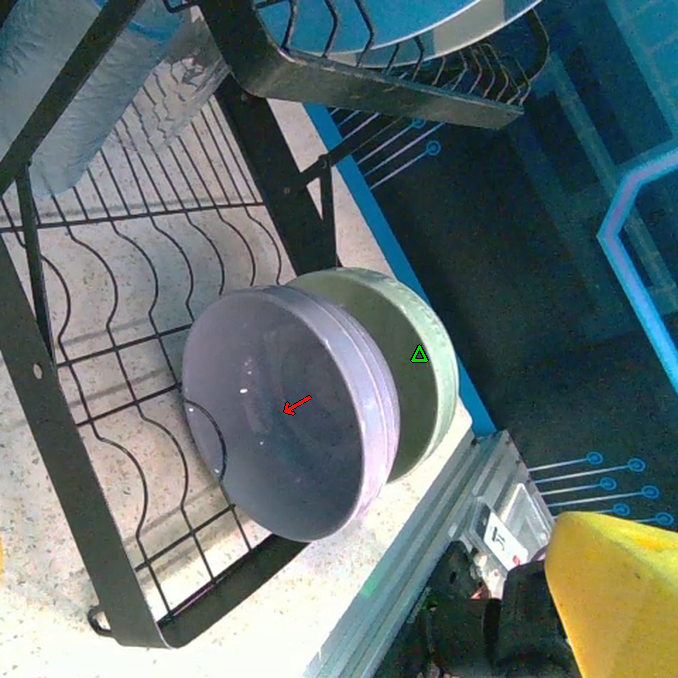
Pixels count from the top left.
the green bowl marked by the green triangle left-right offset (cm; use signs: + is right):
+8.8
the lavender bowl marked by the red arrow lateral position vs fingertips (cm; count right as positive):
+1.0
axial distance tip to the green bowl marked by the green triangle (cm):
22.4
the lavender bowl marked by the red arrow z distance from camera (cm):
37.8
